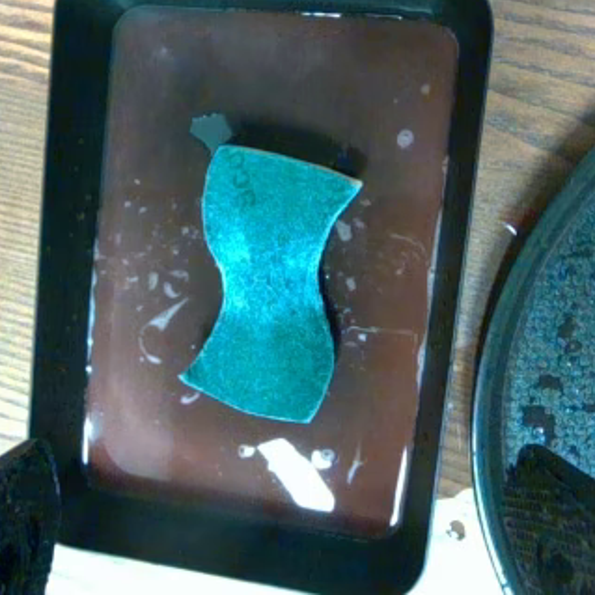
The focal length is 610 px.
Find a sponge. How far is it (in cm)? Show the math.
Pixel: (275, 196)
Edges: (248, 413), (287, 157)
Apparent size = sqrt((287 - 248)^2 + (413 - 157)^2) = 259 px
True size: about 11.6 cm
Depth = focal length * true size / apparent size = 610 * 11.6 / 259 = 27.3 cm
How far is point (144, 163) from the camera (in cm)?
30.6
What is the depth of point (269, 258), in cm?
26.7
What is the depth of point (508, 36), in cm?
27.5
